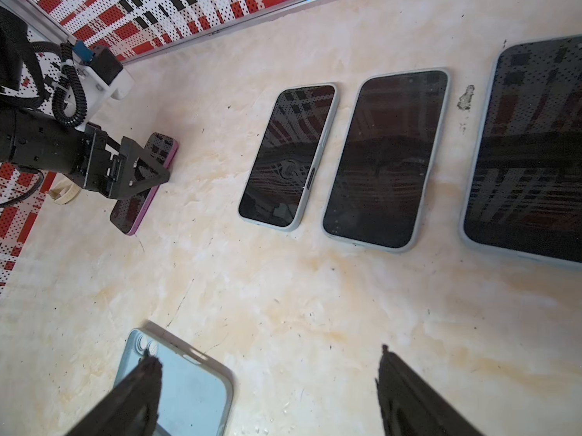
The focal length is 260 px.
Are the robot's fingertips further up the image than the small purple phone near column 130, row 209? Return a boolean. false
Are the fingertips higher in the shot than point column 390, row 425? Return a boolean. true
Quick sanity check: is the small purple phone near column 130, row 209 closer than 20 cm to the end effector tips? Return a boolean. false
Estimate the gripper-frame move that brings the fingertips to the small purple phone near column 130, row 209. 19.6 cm left; 6.0 cm down; 28.7 cm forward
